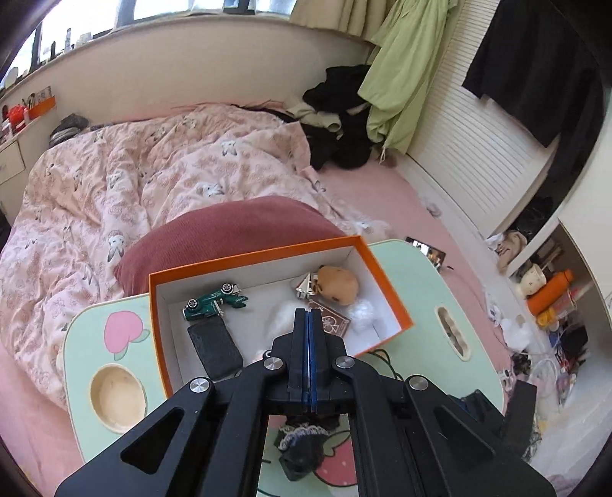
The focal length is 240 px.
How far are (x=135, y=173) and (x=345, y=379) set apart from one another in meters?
0.740

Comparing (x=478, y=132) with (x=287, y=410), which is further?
(x=478, y=132)

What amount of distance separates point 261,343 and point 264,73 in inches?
52.66

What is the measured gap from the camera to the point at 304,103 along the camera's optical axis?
1064 mm

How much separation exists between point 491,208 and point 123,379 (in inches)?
40.04

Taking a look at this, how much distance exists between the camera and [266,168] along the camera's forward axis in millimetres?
548

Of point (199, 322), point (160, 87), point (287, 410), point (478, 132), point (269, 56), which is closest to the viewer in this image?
point (287, 410)

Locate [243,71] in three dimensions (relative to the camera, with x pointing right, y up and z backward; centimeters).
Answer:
(-33.3, 97.7, -93.3)

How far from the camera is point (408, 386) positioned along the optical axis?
0.197ft

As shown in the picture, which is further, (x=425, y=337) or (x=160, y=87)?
(x=160, y=87)

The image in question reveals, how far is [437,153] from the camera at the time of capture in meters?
0.779

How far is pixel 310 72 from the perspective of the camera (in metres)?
1.076

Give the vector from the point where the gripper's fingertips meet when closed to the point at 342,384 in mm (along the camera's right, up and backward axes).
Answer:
(12, -8, 62)

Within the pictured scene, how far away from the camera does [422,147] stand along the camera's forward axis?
2.748ft

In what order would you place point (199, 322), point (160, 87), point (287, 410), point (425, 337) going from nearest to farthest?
point (287, 410), point (199, 322), point (425, 337), point (160, 87)

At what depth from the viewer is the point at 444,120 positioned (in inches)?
27.45

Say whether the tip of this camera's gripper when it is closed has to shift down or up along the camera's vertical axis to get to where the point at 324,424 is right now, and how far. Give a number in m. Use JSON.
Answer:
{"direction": "down", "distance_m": 0.112}

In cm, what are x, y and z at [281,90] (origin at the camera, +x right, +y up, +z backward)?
(-14.5, 95.7, -111.6)

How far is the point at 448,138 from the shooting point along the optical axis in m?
0.713

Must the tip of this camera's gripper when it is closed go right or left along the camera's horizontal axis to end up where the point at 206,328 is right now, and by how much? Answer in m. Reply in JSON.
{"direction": "left", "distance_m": 0.095}

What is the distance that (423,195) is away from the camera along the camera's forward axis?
89.9 cm

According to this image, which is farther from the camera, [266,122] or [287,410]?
[266,122]

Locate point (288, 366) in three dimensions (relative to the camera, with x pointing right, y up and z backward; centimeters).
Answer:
(-0.7, -4.0, -7.9)

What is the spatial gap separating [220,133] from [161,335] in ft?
2.288

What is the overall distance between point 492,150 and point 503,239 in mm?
313

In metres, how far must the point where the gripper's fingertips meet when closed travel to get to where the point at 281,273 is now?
0.148

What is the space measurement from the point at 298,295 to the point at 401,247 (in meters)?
0.215
